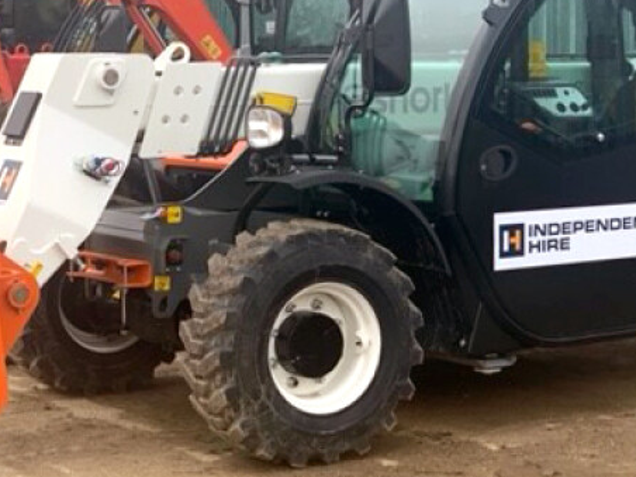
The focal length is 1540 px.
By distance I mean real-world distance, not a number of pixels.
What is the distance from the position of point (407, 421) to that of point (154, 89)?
1.81 metres

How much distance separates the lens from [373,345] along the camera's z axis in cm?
597

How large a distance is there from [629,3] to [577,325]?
1.41 metres

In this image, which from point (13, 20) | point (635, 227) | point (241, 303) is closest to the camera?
point (241, 303)

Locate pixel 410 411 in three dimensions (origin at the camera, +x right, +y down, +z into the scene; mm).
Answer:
(403, 756, 6751)

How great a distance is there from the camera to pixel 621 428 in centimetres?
646

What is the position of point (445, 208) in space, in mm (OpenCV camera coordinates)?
(509, -118, 6149)

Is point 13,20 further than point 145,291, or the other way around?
point 13,20

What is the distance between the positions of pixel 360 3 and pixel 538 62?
2.64 ft

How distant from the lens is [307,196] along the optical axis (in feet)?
20.5

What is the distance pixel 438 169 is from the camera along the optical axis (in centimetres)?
616

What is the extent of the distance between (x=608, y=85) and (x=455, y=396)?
1.60 m

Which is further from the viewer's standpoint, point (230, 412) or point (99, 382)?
point (99, 382)

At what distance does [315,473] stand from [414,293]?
99 centimetres

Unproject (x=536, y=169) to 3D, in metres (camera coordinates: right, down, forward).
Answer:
(0.91, -0.29, 6.36)

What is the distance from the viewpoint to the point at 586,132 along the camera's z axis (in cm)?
648

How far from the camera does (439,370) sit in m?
7.59

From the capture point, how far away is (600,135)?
6518mm

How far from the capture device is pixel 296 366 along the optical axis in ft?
19.4

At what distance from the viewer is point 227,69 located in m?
6.18

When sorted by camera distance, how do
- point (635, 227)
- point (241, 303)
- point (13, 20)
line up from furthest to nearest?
point (13, 20) > point (635, 227) > point (241, 303)

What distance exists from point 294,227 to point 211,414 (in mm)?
770

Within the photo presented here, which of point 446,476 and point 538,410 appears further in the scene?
point 538,410
